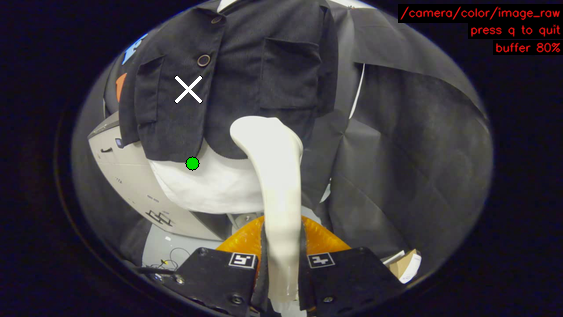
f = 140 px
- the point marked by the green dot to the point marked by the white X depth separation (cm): 7.8
